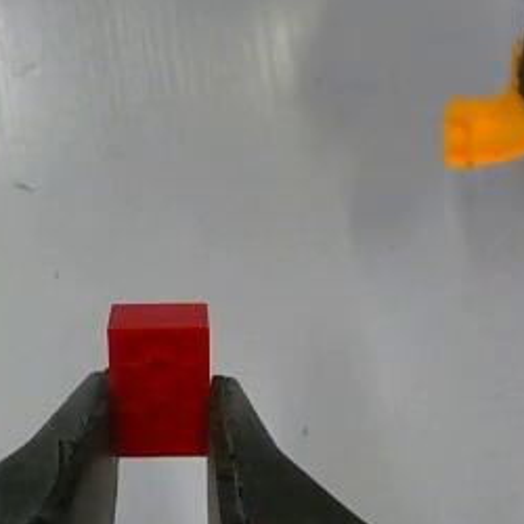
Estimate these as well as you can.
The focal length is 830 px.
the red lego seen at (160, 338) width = 1.6 cm
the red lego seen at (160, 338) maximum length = 2.5 cm
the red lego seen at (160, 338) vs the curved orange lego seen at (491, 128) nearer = the red lego
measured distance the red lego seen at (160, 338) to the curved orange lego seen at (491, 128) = 12.0 cm
